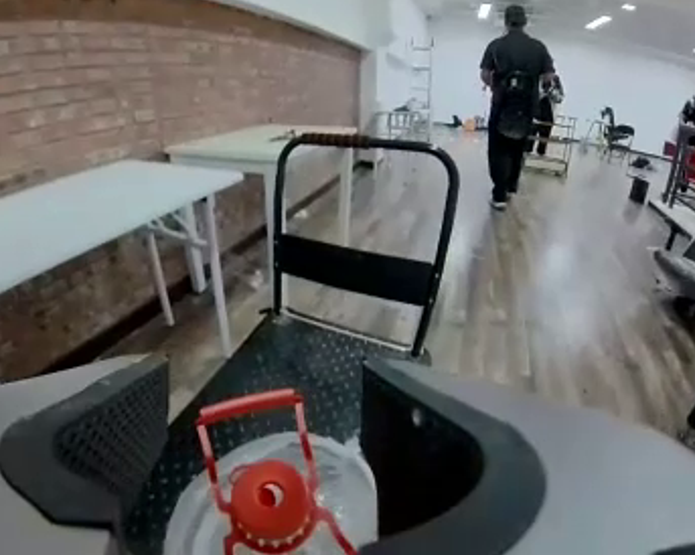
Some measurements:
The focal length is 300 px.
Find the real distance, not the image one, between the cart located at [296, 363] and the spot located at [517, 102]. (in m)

I get 2.55 m.

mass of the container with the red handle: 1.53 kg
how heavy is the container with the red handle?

it has a mass of 1.53 kg.

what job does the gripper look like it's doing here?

it seems to be moving a clear container with a red top and handle onto or off a platform cart.

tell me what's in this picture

a gripper is over a clear container with a red handle by a black platform cart, in a room with white tables along a brick wall and someone in dark clothes walking away.

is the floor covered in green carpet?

no, it looks like wood

